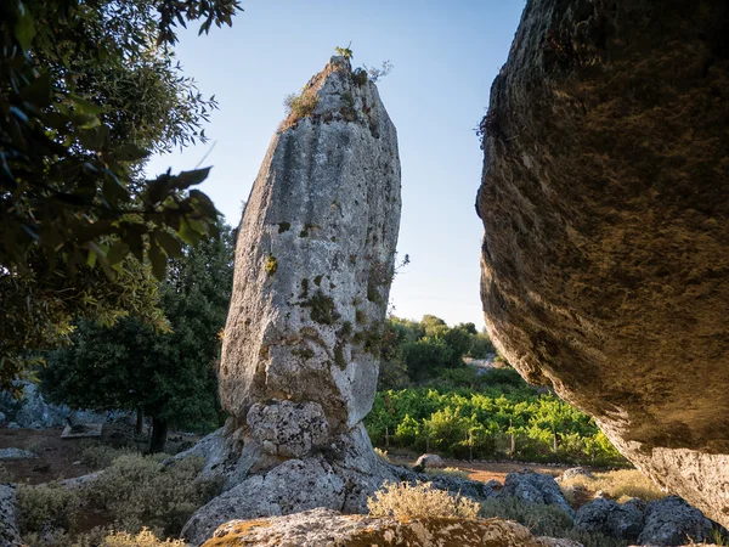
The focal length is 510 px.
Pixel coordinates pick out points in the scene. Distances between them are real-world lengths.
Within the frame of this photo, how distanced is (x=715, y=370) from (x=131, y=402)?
1599cm

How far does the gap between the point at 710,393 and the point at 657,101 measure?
251cm

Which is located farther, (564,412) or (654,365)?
(564,412)

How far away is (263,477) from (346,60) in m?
9.69

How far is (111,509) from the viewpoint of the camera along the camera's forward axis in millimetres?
8414

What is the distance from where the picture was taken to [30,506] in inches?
292

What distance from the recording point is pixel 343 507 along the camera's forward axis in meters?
8.61

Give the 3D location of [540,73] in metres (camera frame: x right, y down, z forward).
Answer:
(0.82, -0.94, 2.38)

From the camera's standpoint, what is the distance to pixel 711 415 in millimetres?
3941

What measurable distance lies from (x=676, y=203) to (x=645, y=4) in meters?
0.99

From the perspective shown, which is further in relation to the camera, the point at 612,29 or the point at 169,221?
the point at 612,29

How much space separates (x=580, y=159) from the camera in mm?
2447

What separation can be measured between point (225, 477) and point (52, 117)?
9.05 metres

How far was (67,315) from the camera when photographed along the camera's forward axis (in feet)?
16.2

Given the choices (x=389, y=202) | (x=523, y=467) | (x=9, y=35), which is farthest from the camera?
(x=523, y=467)

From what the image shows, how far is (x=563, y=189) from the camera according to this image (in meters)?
2.64

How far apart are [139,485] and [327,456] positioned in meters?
3.33

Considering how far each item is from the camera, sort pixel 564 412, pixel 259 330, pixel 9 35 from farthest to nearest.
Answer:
pixel 564 412 > pixel 259 330 > pixel 9 35

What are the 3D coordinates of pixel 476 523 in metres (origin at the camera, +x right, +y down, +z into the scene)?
(0.83, 1.84, 3.74)

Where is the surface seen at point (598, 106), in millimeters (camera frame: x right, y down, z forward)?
(1017, -726, 2207)

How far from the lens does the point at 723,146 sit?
2.18 metres

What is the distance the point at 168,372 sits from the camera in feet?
51.2

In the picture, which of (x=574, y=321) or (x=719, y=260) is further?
(x=574, y=321)
